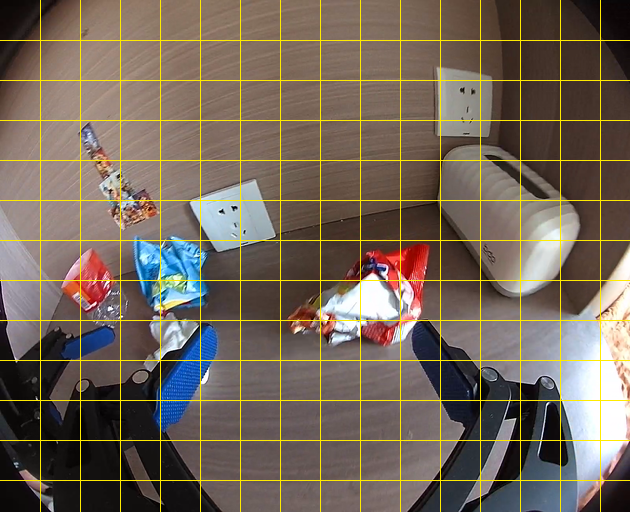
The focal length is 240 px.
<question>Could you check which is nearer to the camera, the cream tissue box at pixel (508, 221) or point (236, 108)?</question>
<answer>Closer: the cream tissue box at pixel (508, 221)</answer>
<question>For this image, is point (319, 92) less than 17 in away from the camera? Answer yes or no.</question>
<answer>yes</answer>
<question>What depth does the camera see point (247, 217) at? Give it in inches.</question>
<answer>Looks like 11.0 in.</answer>
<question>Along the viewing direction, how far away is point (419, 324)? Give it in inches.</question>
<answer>It's 4.0 in away.</answer>
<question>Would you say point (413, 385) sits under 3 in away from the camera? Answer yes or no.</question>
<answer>no</answer>
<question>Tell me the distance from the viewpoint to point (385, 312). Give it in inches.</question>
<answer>5.8 in from the camera.</answer>
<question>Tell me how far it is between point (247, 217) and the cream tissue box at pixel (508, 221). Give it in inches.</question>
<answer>Straight line: 10.9 in.</answer>
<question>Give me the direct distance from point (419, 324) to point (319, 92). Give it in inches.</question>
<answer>Approximately 8.6 in.</answer>
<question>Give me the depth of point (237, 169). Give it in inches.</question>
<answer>Approximately 9.6 in.</answer>
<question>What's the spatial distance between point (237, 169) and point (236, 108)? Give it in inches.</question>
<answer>Approximately 2.8 in.</answer>
